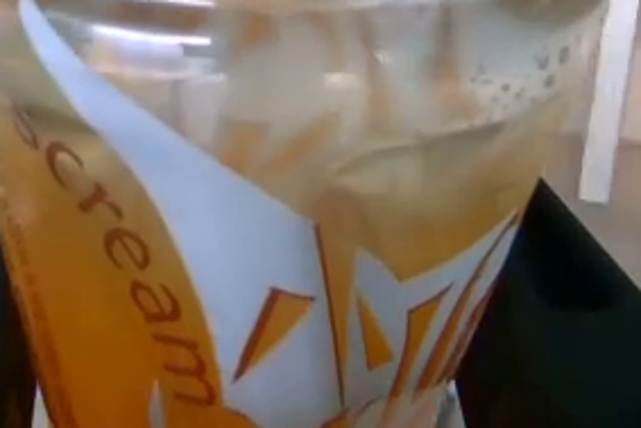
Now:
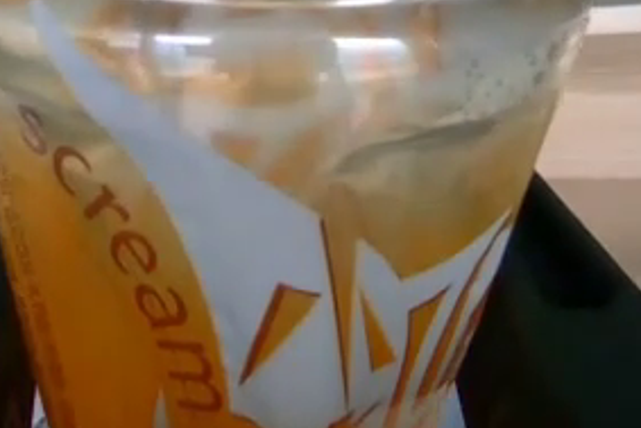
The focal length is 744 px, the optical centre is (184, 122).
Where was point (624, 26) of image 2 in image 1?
out of view
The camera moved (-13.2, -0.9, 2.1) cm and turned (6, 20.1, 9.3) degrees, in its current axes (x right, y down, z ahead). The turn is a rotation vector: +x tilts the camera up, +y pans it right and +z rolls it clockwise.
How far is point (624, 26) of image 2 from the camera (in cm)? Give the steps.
Same point in image 1: out of view, so can't triangulate
Estimated depth ≈ 47.0 cm
